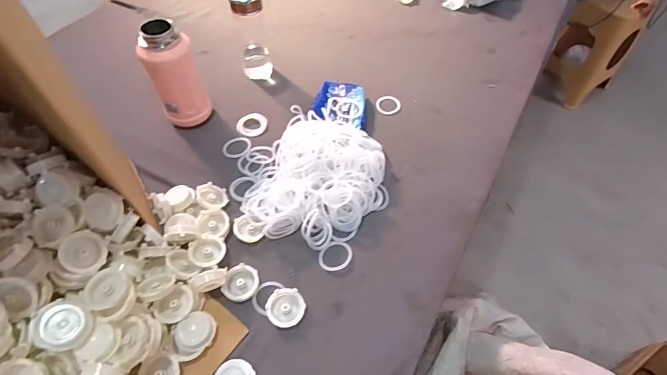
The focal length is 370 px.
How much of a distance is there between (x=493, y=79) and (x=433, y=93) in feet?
0.575

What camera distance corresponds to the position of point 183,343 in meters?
0.539

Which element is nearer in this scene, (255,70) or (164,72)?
(164,72)

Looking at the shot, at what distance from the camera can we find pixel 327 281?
62.2cm

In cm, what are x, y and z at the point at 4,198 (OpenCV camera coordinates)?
(-46.6, 1.5, 52.6)

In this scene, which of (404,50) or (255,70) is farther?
(404,50)

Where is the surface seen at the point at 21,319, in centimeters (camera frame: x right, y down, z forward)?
(-40.4, 17.1, 48.0)

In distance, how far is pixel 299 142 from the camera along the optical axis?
728mm

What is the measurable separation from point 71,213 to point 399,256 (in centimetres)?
51.2

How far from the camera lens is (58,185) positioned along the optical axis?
528 millimetres

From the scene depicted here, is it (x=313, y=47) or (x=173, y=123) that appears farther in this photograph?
(x=313, y=47)

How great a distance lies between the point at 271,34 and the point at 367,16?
1.032 ft

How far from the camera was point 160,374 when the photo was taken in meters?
0.525

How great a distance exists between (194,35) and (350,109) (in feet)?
1.829

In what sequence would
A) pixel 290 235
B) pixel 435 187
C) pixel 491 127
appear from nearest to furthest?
pixel 290 235 → pixel 435 187 → pixel 491 127

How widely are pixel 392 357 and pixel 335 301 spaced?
0.389 ft

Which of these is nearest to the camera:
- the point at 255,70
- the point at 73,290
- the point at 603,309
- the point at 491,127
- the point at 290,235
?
the point at 73,290

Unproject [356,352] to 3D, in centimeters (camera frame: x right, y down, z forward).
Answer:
(3.4, 24.9, 56.1)

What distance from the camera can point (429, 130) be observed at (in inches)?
32.70

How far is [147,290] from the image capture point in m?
0.551

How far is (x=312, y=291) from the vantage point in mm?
609

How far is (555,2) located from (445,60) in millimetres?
486

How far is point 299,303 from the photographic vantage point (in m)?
0.588
